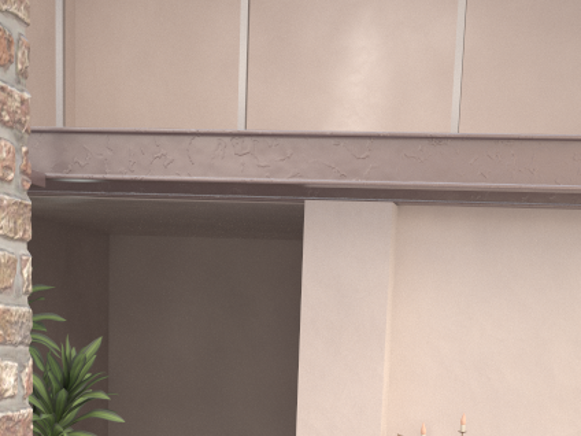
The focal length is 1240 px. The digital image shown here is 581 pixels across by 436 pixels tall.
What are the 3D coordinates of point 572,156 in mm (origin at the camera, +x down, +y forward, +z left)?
(-226, 5101, -1099)

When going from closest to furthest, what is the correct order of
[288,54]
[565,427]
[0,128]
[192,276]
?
[0,128]
[565,427]
[288,54]
[192,276]

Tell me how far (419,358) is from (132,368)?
3.32m

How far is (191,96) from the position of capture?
8.14 metres

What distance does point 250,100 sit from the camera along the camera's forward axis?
317 inches

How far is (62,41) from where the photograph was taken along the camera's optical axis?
5.61 metres

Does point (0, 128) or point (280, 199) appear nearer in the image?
point (0, 128)

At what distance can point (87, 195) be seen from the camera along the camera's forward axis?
6.24 meters

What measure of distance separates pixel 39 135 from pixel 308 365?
1.51m

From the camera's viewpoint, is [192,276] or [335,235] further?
[192,276]

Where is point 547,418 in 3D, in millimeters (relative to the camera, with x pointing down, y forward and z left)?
(891, 5705, -1185)

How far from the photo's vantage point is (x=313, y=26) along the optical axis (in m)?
8.00

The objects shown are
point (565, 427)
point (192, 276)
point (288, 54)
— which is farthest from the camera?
point (192, 276)

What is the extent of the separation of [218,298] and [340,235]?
2.92 m

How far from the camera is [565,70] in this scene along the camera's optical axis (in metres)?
7.65

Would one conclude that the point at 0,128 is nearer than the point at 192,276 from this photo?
Yes

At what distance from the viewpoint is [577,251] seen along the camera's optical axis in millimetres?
5751

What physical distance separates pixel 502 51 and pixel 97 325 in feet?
10.2

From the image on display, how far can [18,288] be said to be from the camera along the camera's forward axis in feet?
6.48

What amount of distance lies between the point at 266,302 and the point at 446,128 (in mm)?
1686

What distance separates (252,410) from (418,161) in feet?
12.0

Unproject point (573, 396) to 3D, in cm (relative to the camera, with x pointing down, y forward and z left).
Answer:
(79, 569, -130)

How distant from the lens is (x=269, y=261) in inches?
337
